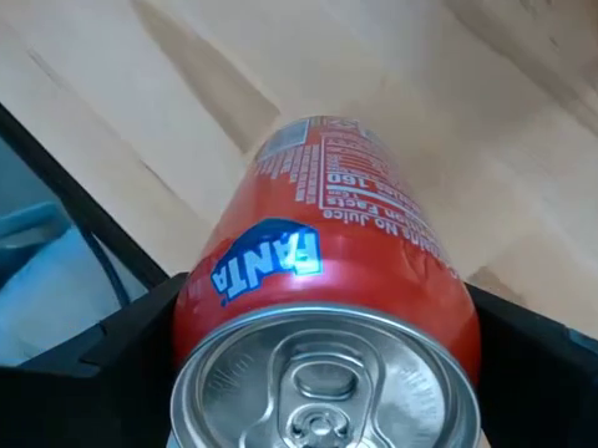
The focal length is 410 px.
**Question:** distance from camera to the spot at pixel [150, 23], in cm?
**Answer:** 22.4 cm.

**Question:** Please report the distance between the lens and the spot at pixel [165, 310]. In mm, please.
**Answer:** 81 mm.

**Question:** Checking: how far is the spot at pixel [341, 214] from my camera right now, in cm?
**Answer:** Roughly 7.5 cm from the viewpoint.

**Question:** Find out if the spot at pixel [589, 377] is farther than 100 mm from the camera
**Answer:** No

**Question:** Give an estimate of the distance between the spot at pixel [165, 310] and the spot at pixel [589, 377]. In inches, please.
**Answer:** Best guess: 2.9 in.

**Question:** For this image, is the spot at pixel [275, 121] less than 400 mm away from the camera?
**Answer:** Yes

